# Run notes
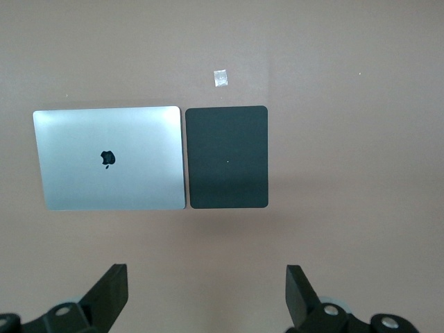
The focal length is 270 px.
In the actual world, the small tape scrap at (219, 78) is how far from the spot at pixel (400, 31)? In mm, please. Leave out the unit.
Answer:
340
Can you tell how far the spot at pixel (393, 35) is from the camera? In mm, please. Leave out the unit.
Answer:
489
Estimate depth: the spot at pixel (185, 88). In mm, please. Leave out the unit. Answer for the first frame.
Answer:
525
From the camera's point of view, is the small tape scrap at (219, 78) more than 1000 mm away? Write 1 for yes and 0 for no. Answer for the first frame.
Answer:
0
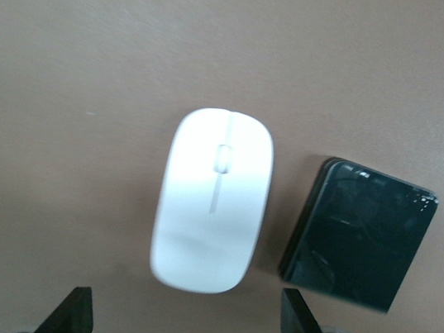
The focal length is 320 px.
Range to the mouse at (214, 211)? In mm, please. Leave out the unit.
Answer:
181
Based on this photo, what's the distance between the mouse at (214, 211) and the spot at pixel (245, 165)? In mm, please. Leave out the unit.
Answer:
32
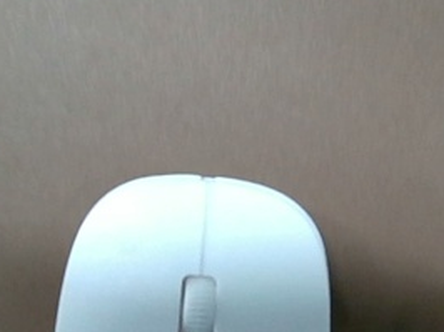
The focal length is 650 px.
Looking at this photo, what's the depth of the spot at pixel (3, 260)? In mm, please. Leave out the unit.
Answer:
146
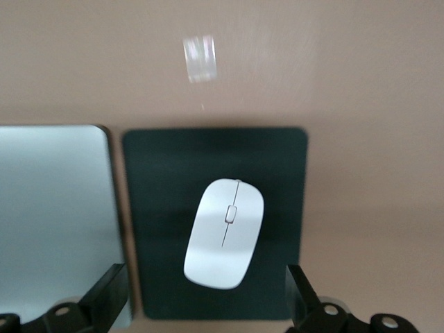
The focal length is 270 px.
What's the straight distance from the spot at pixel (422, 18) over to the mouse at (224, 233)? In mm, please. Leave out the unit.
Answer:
234
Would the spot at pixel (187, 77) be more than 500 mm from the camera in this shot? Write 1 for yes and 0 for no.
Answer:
0
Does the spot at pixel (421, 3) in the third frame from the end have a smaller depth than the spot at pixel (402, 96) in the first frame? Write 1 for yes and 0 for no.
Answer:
1
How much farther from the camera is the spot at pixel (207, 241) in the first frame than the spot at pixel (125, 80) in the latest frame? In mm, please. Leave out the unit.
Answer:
362
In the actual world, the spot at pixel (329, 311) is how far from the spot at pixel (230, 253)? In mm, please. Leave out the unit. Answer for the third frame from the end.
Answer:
88
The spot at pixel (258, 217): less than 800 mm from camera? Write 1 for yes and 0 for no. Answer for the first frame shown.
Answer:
1
